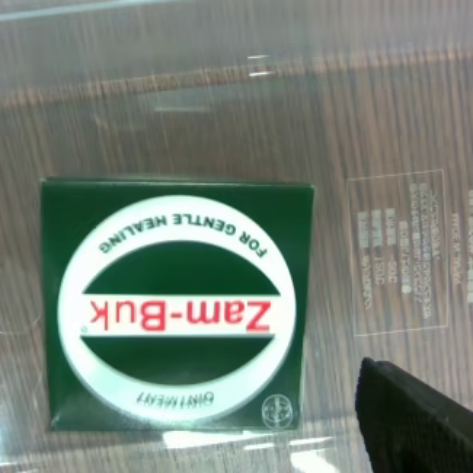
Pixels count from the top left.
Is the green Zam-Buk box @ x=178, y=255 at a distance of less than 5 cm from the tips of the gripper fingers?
yes

